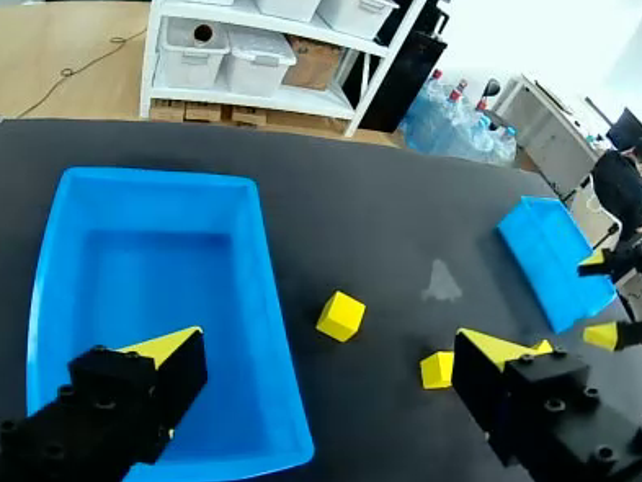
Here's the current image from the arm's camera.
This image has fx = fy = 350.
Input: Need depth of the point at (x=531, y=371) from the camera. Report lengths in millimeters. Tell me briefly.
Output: Roughly 72 mm.
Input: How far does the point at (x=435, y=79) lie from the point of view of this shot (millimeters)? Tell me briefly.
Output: Close to 1920 mm.
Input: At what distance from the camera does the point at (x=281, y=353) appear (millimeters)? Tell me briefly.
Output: 217 mm or so.
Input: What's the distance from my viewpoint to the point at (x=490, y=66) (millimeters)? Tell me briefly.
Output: Close to 2260 mm.
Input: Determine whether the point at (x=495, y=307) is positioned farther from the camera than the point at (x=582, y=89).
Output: no
